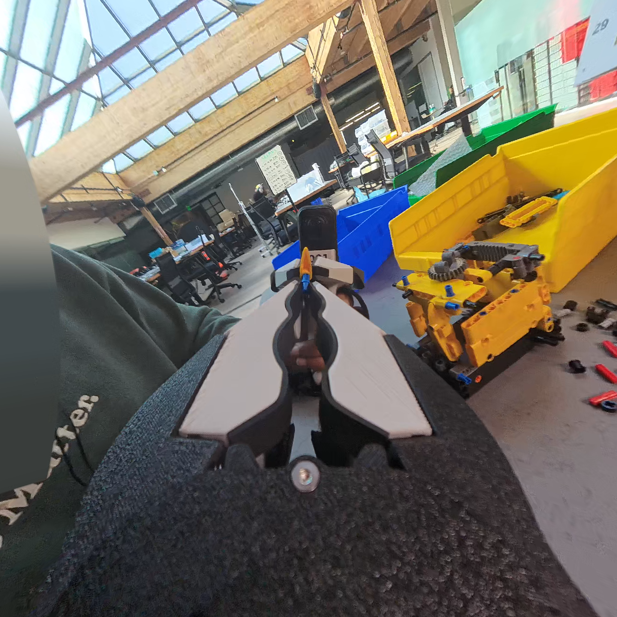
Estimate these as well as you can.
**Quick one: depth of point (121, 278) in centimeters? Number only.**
36.6

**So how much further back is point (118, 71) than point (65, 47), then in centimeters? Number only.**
61.2

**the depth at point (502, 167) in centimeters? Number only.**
46.9

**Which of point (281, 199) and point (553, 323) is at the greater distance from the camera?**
point (281, 199)

